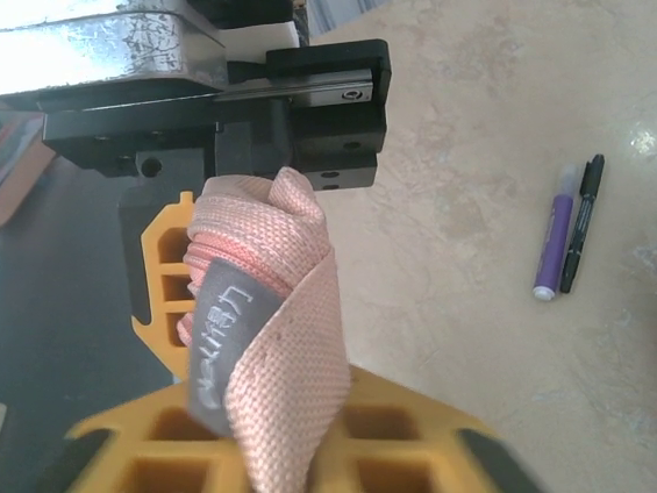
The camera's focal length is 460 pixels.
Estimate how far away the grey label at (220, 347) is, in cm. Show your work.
Physical size ≈ 2.2 cm
Endpoints: (194, 418), (249, 275)
Apparent size = √((249 - 194)² + (418 - 275)²) = 153 px
Depth = focal length × physical size / apparent size = 460 × 2.2 / 153 = 6.6 cm
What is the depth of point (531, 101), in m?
0.484
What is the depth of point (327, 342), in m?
0.068
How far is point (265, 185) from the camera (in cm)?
8.3
